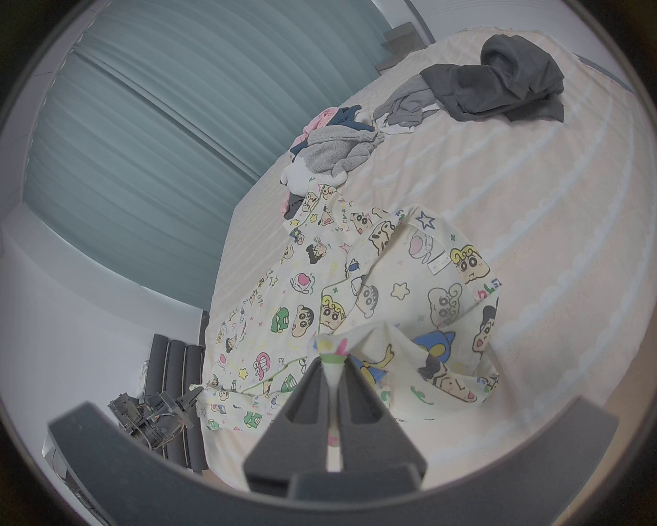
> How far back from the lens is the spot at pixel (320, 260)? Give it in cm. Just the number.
32.0
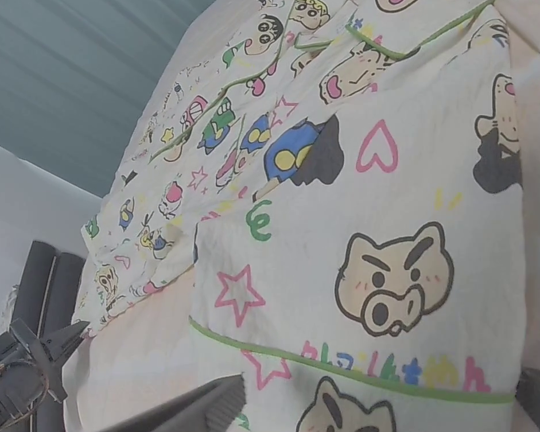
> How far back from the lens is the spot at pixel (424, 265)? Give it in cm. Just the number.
9.2
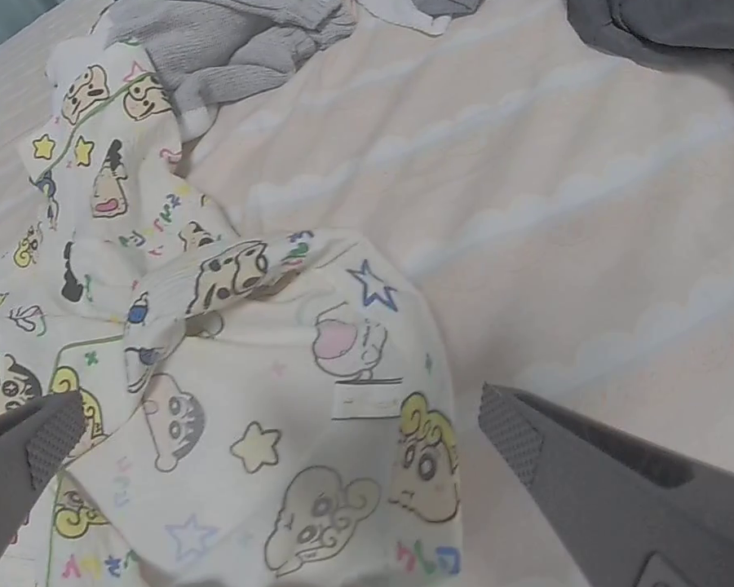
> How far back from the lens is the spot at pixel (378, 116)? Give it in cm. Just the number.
25.9
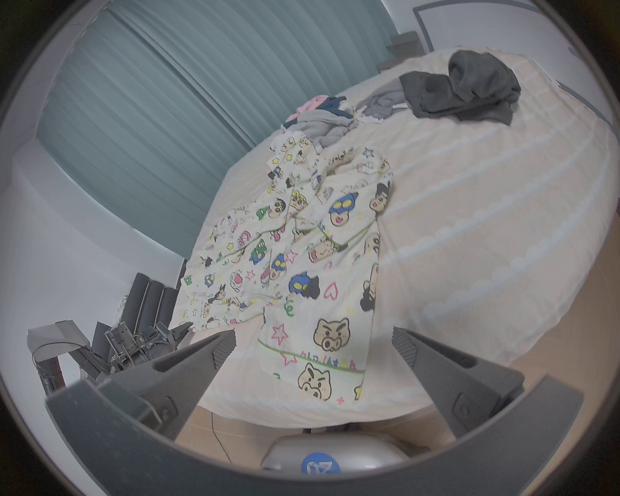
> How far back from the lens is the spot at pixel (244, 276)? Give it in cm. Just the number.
33.3
